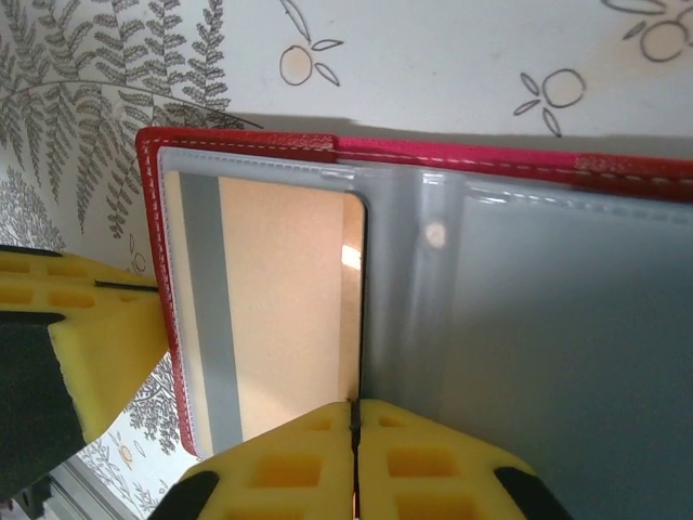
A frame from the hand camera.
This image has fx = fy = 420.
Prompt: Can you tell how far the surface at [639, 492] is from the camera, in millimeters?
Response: 69 millimeters

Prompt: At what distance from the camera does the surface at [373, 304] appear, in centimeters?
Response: 8.4 centimeters

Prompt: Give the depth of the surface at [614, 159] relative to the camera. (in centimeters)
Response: 6.1 centimeters

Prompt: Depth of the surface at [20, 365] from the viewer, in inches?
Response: 3.6 inches

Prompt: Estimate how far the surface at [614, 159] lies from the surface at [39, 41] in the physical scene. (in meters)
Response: 0.171 meters

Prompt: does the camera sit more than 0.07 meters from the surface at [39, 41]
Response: yes

